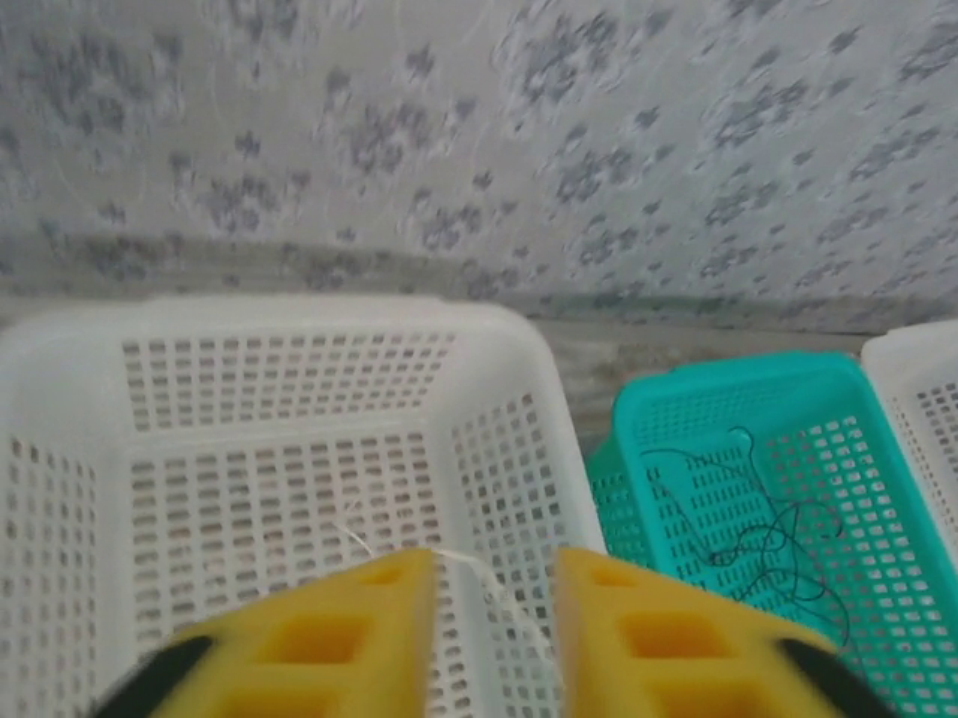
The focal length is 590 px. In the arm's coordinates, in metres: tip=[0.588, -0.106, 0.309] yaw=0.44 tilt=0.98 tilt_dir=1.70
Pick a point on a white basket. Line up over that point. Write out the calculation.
White basket: at (190, 440)
Spot straight below the gripper: (283, 628)
Offset right in the image: about -0.066 m
Offset up in the image: about 0.095 m
Image right, in the arm's axes = (cos(yaw), sin(yaw)) = (cos(0.44), sin(0.44)) = (0.905, 0.426)
Image up, in the arm's axes = (-sin(yaw), cos(yaw)) = (-0.426, 0.905)
Move = offset right * image right + offset up * image up = -0.066 * (0.905, 0.426) + 0.095 * (-0.426, 0.905) = (-0.100, 0.058) m
New position = tip + move = (0.588, -0.106) + (-0.100, 0.058) = (0.488, -0.048) m
Distance to move = sqrt((-0.100)^2 + 0.058^2) = 0.116 m
Already lined up (within 0.02 m)? 0.116 >= 0.02, so no
